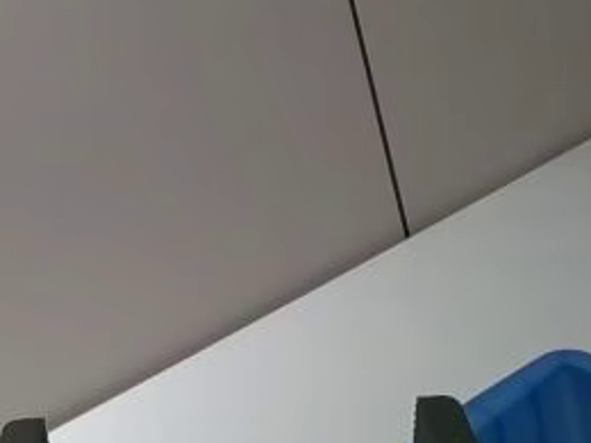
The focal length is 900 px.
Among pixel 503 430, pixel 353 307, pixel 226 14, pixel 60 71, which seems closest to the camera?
pixel 503 430

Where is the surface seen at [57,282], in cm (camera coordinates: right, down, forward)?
(-14.0, 3.6, 52.1)

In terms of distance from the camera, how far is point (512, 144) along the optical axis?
70.3 cm

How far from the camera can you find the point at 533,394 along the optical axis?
0.37m

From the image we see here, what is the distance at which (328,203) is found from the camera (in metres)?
0.62

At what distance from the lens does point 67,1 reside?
489 millimetres

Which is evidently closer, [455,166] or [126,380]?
[126,380]

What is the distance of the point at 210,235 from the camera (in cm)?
57.3

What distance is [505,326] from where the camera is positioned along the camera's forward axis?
538 millimetres

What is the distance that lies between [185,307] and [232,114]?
0.13 m

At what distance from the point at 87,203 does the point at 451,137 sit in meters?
0.28

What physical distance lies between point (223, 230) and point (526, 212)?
0.726 feet

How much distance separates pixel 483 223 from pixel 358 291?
111 millimetres

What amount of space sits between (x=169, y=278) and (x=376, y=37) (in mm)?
215

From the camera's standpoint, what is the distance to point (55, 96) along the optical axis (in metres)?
0.50

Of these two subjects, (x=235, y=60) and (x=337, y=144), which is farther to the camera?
(x=337, y=144)

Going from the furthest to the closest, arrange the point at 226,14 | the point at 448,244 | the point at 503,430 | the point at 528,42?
the point at 528,42, the point at 448,244, the point at 226,14, the point at 503,430

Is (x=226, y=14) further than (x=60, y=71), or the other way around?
(x=226, y=14)

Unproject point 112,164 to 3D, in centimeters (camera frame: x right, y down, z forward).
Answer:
(-10.9, -3.4, 52.6)

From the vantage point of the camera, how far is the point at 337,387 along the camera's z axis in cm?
51.6

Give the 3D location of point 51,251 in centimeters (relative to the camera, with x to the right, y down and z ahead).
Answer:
(-14.3, 1.7, 51.4)

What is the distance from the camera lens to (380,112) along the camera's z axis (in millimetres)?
627

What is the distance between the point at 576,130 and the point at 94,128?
15.95 inches
